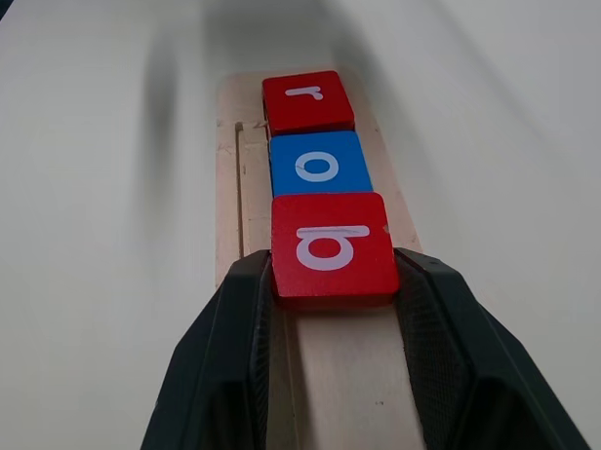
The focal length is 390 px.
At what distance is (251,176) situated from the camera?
0.129 metres

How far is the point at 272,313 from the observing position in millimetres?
97

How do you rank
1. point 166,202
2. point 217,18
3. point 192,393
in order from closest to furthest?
point 192,393 → point 166,202 → point 217,18

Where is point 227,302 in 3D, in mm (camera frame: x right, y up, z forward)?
(-14, -15, 74)

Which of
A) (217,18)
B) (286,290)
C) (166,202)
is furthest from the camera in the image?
(217,18)

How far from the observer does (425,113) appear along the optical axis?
0.164 metres

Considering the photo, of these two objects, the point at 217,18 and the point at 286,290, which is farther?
the point at 217,18

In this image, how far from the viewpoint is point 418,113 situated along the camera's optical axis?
0.163 metres

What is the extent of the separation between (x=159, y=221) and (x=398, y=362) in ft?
0.300

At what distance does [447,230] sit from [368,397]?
2.60 inches

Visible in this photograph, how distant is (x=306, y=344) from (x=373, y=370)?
17mm

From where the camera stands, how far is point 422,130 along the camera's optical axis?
15.8cm

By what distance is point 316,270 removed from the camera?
90 millimetres

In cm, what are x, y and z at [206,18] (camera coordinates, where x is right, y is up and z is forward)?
(-5.1, 11.3, 20.7)

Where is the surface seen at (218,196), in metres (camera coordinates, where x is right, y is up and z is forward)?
(-0.027, 0.009, 0.124)

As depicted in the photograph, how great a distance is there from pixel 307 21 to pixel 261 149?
111 mm

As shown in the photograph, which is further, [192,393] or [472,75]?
[472,75]

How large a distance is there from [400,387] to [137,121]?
145mm

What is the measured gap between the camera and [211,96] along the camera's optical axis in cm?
17.3

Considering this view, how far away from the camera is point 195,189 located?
0.473 ft

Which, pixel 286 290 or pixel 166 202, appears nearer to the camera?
pixel 286 290

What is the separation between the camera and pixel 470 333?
0.215ft

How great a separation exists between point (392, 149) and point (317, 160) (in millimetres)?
47
